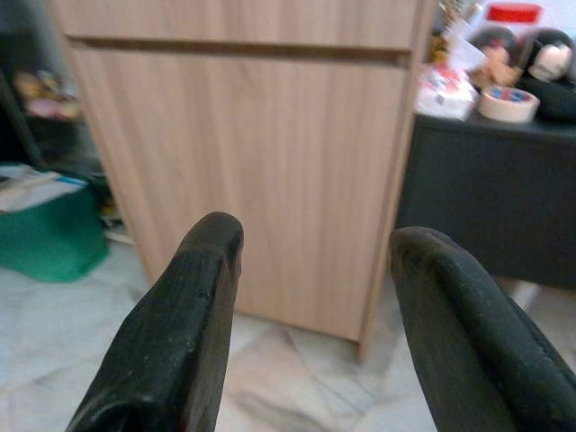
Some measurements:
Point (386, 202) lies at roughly 0.60 m from the camera.
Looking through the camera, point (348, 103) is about 0.52 m away.
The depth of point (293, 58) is 0.51 m.
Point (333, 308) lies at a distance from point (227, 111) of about 0.48 m.
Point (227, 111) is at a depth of 0.59 m.
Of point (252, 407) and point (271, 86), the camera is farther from point (252, 407).
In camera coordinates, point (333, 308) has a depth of 0.81 m.
